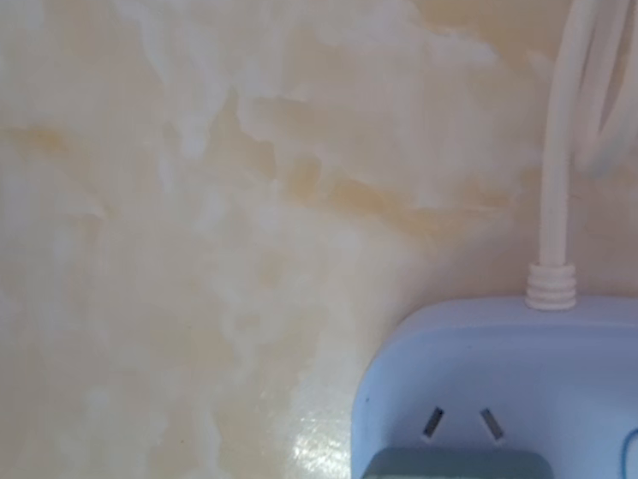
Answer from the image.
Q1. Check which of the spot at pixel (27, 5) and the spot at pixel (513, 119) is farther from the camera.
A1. spot at pixel (27, 5)

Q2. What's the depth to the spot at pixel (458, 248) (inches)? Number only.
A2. 6.0

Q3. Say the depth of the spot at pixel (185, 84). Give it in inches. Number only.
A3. 6.7

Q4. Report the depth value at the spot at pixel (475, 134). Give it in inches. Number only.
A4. 5.8

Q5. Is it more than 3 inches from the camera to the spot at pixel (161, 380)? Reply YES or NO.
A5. YES

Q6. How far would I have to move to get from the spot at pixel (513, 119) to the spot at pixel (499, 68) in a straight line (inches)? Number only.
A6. 0.5

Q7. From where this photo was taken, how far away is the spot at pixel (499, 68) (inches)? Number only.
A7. 5.6

